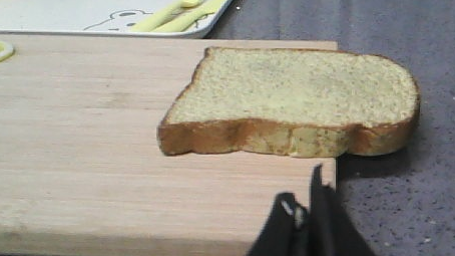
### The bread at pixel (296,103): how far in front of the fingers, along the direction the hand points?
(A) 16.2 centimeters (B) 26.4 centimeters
A

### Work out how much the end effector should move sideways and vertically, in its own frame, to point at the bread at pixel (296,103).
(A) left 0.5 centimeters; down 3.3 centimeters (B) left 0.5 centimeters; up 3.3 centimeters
A

